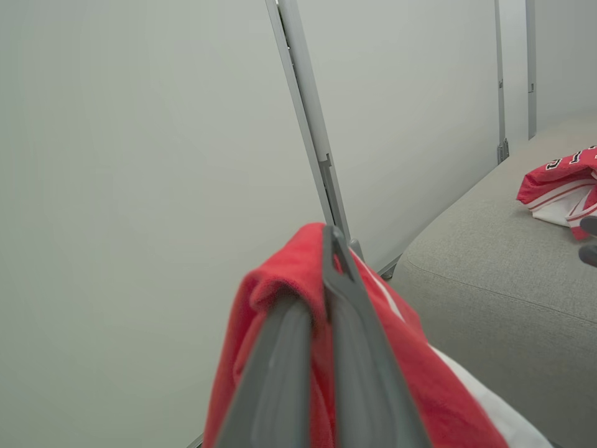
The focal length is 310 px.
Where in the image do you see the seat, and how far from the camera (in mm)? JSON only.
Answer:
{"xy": [551, 299], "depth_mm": 357}

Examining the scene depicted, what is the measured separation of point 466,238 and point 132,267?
57.8cm

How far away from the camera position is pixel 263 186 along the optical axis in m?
0.67

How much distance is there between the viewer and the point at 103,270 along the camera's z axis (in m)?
0.52

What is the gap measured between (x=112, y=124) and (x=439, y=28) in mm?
1024

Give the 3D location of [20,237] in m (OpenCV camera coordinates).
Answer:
(-0.389, 0.019, 0.449)

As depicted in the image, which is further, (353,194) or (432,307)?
(353,194)

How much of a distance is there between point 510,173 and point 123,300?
34.57 inches

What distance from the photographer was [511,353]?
393 mm

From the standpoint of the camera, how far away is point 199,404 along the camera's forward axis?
658 millimetres

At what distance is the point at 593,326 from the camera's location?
12.44 inches

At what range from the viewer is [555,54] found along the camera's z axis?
1098 millimetres

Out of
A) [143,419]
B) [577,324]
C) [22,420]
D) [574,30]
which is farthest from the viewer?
[574,30]

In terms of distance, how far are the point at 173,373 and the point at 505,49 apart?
1705 mm

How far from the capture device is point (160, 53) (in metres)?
0.51

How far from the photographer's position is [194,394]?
648 millimetres

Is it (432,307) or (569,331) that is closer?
(569,331)

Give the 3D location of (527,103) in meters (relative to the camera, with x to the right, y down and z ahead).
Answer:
(1.086, -0.572, 1.303)
